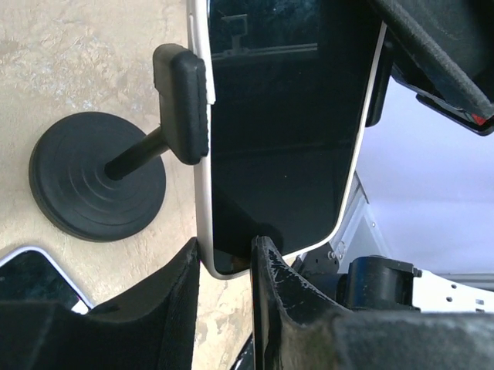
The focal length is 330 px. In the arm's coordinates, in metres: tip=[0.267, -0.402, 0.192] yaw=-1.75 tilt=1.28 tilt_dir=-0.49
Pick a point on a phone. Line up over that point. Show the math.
Phone: at (25, 277)
Spot straight below the gripper: (232, 244)
Gap right in the picture: about -0.040 m
Gap up in the picture: about -0.011 m
Picture right, in the arm's axes = (cos(yaw), sin(yaw)) = (cos(-1.75), sin(-1.75)) = (-0.178, -0.984)
Picture up, in the arm's axes = (-sin(yaw), cos(yaw)) = (0.984, -0.178)
Move = gap right * picture right + gap up * picture up = -0.040 * (-0.178, -0.984) + (-0.011) * (0.984, -0.178) = (-0.004, 0.041) m
Target = tip + move = (0.267, -0.402) + (-0.004, 0.041) = (0.263, -0.361) m
Length of the move = sqrt((-0.004)^2 + 0.041^2) = 0.041 m
Lined up before the move (within 0.02 m)? 0.041 >= 0.02, so no
